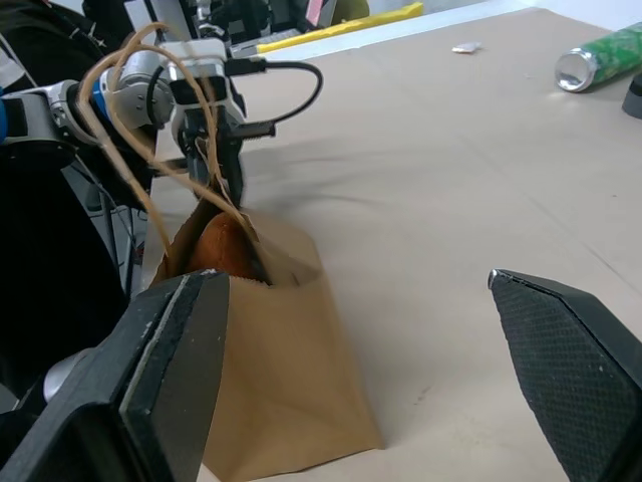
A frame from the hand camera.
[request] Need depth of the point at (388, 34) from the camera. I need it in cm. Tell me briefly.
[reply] The point at (388, 34) is at a depth of 82.3 centimetres.
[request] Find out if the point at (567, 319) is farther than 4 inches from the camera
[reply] no
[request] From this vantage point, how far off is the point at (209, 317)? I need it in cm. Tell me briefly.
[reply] The point at (209, 317) sits 8.2 centimetres from the camera.
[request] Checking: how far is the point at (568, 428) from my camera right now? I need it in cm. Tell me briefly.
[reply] Along the camera's viewing axis, the point at (568, 428) is 7.2 centimetres out.
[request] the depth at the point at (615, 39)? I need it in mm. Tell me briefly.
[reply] From where the picture was taken, the point at (615, 39) is about 485 millimetres away.
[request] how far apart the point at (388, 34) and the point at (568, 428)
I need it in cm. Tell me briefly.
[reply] Going straight from the point at (388, 34) to the point at (568, 428) covers 89.1 centimetres.
